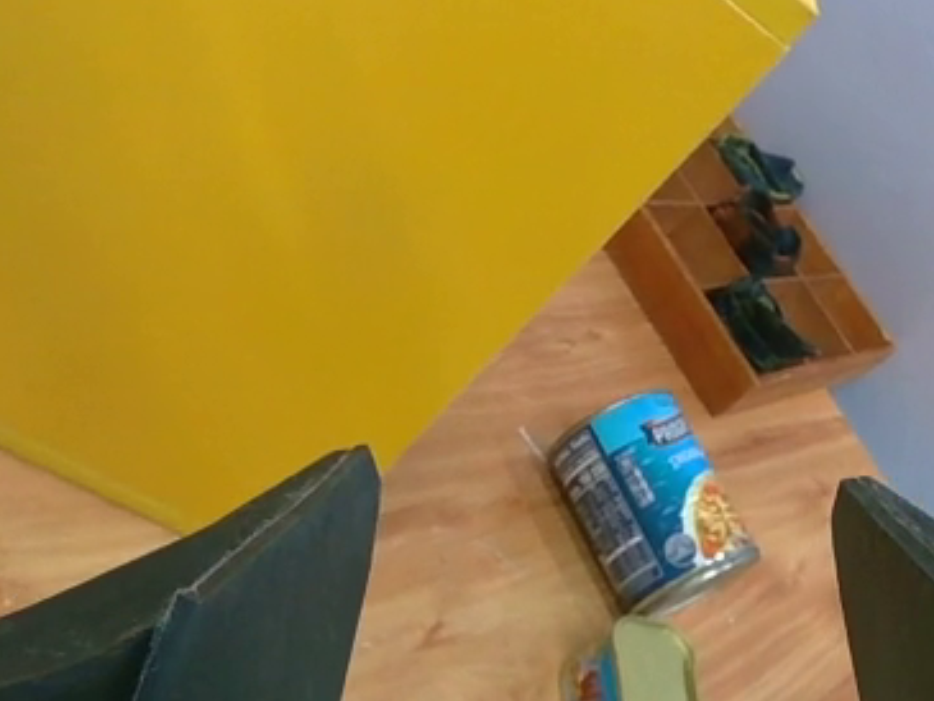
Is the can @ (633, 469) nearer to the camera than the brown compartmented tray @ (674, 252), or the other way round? The can
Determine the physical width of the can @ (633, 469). 3.2 inches
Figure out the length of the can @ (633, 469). 4.6 inches
